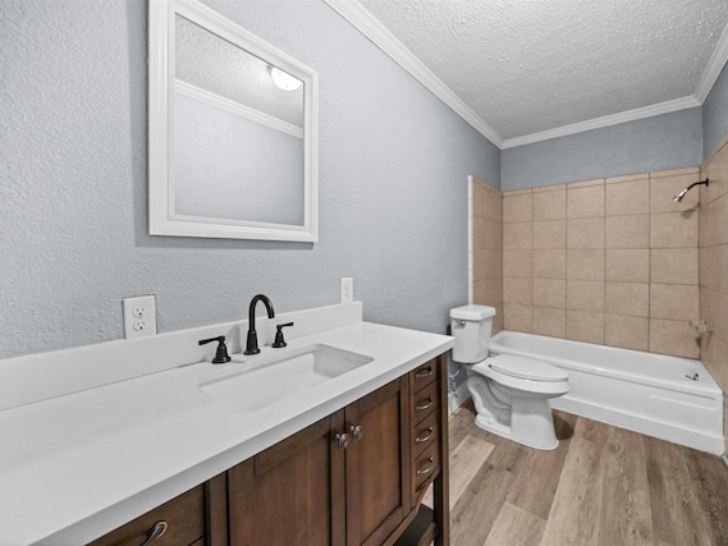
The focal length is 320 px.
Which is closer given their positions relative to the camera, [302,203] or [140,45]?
[140,45]

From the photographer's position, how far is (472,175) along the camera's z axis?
2.70 m

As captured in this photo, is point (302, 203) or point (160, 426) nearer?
point (160, 426)

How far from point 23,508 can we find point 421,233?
6.30 feet

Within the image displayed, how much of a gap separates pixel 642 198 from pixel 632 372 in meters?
1.39

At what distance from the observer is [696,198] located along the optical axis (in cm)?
237

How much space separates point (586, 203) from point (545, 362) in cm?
147

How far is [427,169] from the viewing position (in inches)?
84.0

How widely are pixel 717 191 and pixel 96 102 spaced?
3.14 metres

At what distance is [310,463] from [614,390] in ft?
8.01

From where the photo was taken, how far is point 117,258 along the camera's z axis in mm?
886

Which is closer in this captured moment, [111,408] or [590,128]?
[111,408]

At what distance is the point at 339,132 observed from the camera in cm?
149

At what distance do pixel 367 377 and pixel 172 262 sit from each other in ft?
2.23

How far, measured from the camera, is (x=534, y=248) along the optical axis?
10.2 ft

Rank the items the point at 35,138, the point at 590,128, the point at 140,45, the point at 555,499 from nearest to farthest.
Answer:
the point at 35,138 < the point at 140,45 < the point at 555,499 < the point at 590,128

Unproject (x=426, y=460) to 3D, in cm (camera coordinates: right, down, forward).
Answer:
(23, 69, 117)

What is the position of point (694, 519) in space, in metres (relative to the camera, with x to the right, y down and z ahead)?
(1.49, 1.11, 1.41)

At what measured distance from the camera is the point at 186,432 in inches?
23.6

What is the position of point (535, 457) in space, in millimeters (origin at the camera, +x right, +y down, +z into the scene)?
(1021, 1094, 1886)

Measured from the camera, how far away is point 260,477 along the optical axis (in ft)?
2.10

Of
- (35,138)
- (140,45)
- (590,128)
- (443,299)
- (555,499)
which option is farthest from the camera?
(590,128)

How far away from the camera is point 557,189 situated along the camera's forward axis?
295cm
